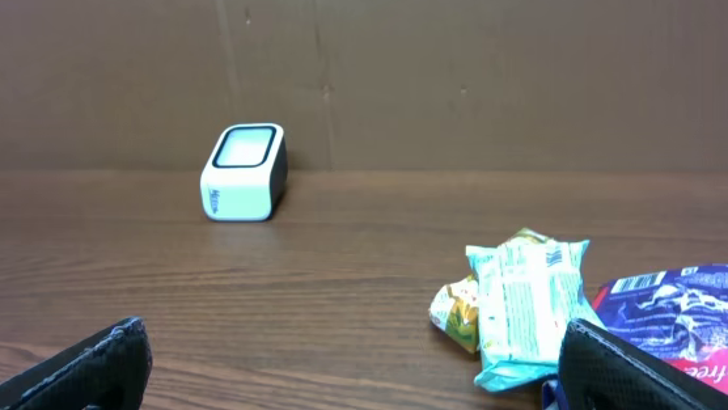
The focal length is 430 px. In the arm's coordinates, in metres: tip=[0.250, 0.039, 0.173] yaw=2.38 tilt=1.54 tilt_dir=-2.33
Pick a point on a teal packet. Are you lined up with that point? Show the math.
Teal packet: pixel (532, 299)
Where the gripper would land if it went straight down: below the picture
Error right in the picture ≈ 0.103 m
Error up in the picture ≈ 0.138 m
Picture right, in the arm's axes = (cos(yaw), sin(yaw)) = (cos(2.38), sin(2.38)) = (-0.724, 0.690)
Picture up, in the arm's axes = (-sin(yaw), cos(yaw)) = (-0.690, -0.724)
Move = error right × picture right + error up × picture up = 0.103 × (-0.724, 0.690) + 0.138 × (-0.690, -0.724) = (-0.170, -0.029) m
New position = tip + move = (0.250, 0.039) + (-0.170, -0.029) = (0.080, 0.010) m
Length of the move = √((-0.170)² + (-0.029)²) = 0.172 m
Lined up (within 0.02 m)? 0.172 ≥ 0.02, so no
